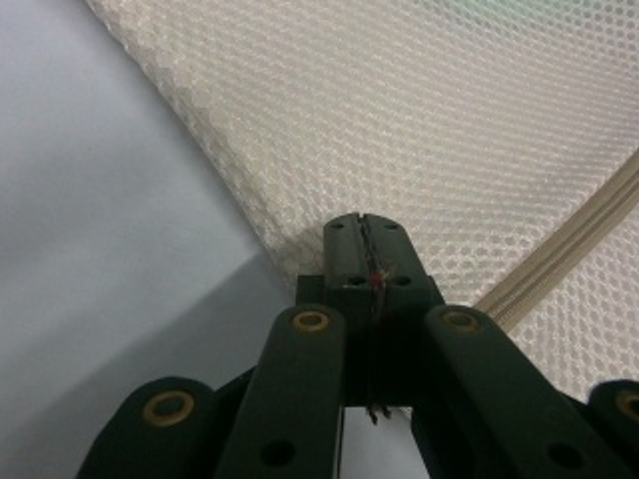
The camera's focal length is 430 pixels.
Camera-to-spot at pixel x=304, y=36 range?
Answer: About 12 cm.
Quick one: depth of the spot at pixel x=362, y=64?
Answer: About 13 cm.
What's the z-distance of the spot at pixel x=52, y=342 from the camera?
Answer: About 9 cm.
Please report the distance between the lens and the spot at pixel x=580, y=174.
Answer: About 15 cm.
